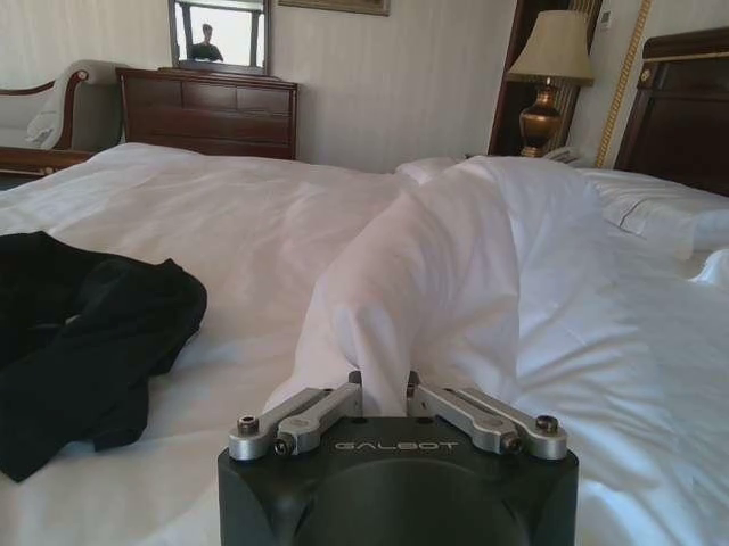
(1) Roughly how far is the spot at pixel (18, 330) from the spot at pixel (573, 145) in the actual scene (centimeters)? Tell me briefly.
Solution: Going straight from the spot at pixel (18, 330) to the spot at pixel (573, 145) covers 259 centimetres.
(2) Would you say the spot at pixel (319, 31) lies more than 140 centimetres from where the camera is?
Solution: Yes.
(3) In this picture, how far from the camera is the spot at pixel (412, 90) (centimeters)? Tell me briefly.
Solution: The spot at pixel (412, 90) is at a depth of 344 centimetres.
